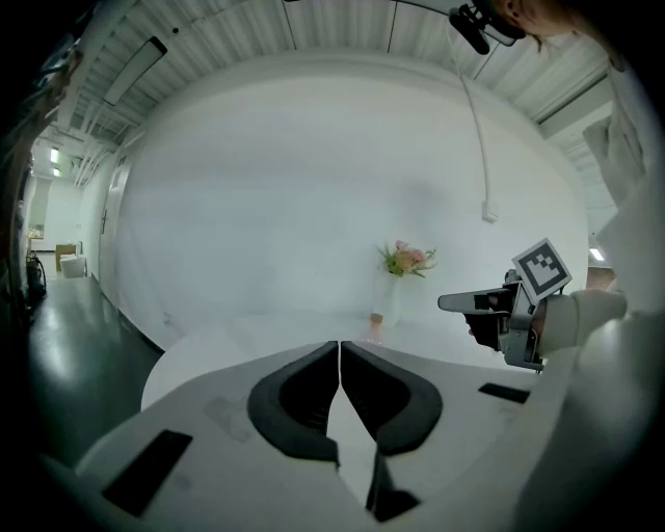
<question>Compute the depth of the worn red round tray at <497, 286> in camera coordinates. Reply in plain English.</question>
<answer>I don't see a worn red round tray.</answer>
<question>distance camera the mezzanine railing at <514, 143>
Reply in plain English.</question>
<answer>I can't find the mezzanine railing in this picture.</answer>
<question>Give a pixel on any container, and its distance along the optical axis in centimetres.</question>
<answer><375, 328>, 35.3cm</answer>
